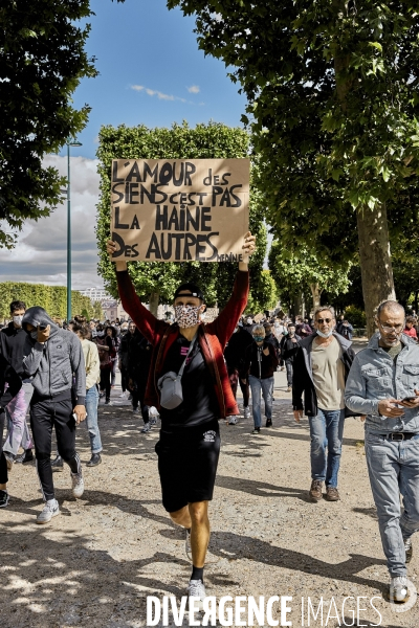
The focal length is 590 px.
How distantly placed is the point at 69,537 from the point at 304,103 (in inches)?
260

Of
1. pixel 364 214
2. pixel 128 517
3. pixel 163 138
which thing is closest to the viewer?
pixel 128 517

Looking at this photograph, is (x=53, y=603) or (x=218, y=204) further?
(x=218, y=204)

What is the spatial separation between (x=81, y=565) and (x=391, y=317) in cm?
291

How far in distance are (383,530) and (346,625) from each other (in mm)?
645

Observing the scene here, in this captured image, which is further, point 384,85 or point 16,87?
point 16,87

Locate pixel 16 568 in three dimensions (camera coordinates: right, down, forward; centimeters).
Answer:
(-143, 189, 435)

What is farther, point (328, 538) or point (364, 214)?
point (364, 214)

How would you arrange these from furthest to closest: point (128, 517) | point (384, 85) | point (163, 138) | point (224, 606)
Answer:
point (163, 138) → point (384, 85) → point (128, 517) → point (224, 606)

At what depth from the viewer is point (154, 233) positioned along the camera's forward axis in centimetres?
458

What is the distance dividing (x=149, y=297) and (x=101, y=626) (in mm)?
29247

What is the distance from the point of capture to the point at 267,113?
850cm

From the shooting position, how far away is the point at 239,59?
855 cm

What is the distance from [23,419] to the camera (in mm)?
7164

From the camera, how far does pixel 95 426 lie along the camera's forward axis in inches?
300

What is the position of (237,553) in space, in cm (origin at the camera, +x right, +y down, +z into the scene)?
(22, 190, 466)

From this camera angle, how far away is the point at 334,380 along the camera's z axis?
612cm

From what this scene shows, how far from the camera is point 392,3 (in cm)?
744

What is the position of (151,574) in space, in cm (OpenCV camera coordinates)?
(-42, 188, 424)

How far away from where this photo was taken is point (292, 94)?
877cm

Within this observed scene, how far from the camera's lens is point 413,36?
27.0ft

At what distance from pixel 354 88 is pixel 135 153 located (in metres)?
24.4

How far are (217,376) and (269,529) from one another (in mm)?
2078
